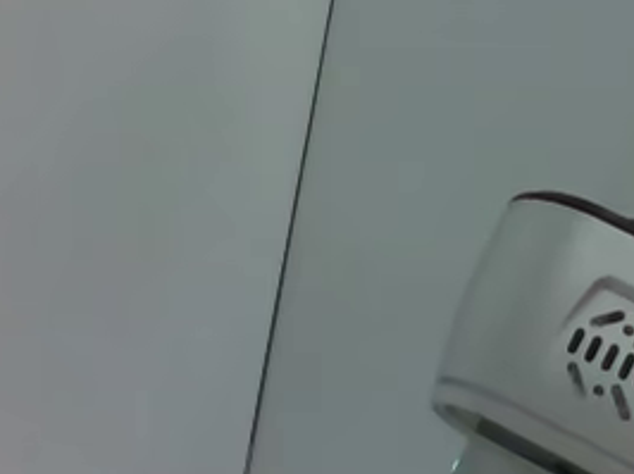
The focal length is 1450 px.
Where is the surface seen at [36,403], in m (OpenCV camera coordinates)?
(-0.141, 0.084, 0.744)

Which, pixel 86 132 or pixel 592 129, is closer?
pixel 86 132

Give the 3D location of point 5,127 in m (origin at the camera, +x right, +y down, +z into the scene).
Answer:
(-0.144, -0.051, 0.682)

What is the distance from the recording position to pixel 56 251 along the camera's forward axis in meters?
0.737

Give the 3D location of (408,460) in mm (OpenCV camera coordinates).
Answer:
(61, 149, 965)

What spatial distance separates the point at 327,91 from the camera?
3.276 ft

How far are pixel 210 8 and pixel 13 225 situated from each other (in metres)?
0.212

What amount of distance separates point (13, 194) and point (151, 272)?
149 mm

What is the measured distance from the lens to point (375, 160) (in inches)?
38.86

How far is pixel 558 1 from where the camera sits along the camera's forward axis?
959 mm

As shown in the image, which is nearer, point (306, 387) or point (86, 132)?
point (86, 132)

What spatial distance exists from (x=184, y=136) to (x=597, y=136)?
0.282 metres

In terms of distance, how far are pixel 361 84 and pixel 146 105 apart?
233 mm

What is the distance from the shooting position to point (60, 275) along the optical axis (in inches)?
29.36

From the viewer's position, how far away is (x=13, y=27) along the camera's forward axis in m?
0.674

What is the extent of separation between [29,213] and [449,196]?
0.347 m

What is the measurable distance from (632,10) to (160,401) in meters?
0.396

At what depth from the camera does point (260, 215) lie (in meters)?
0.953

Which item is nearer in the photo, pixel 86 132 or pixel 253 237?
pixel 86 132

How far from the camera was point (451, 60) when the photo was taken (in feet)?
3.203

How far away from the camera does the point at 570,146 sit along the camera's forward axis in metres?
0.951
